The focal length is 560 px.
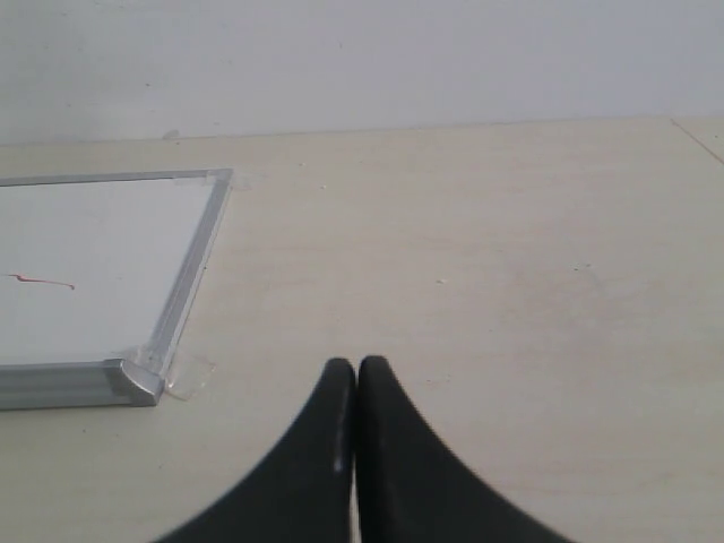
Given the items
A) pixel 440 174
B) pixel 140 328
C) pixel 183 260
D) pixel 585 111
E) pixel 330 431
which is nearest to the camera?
pixel 330 431

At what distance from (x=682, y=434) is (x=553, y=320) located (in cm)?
10.1

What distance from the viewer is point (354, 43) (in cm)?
61.2

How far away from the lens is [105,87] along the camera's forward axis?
0.644 metres

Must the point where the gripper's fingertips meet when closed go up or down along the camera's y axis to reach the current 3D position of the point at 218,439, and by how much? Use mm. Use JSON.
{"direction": "down", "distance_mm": 74}

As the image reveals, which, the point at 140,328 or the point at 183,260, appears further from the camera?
the point at 183,260

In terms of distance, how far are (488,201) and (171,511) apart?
35.7 centimetres

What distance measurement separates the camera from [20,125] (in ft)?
2.195

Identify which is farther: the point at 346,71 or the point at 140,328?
the point at 346,71

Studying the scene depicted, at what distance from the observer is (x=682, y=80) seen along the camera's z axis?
62.9cm

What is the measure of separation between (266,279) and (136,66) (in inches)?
13.93

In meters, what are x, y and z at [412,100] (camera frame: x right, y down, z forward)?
(0.060, -0.172, 0.643)

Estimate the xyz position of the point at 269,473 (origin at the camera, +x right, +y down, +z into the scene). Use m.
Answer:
(-0.012, 0.030, 0.074)

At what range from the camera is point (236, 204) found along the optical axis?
1.743 feet

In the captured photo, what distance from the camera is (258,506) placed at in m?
0.066

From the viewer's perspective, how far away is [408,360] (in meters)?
0.352

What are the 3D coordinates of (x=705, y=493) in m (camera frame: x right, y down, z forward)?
(0.167, 0.118, 0.272)

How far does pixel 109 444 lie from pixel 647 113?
2.083 ft

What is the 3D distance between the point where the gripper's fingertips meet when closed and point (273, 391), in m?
0.231

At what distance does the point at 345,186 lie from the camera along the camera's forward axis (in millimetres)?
551

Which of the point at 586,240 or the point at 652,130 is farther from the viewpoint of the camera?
the point at 652,130

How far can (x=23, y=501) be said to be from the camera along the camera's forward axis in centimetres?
28.6

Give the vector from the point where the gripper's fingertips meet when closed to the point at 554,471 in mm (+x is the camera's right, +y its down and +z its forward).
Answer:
(99, 80, 164)

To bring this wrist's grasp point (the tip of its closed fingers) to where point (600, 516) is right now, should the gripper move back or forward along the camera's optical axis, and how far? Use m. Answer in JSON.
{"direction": "forward", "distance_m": 0.143}

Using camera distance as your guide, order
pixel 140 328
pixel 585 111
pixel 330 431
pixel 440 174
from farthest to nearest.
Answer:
pixel 585 111, pixel 440 174, pixel 140 328, pixel 330 431

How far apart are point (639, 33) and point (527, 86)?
0.410ft

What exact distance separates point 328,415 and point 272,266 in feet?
1.182
